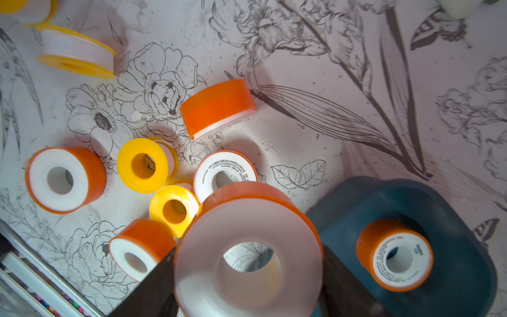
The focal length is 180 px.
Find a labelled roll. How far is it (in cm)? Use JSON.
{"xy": [395, 252], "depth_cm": 21.8}
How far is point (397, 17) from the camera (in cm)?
19.8
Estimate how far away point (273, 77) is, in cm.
20.7
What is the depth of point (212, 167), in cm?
17.3
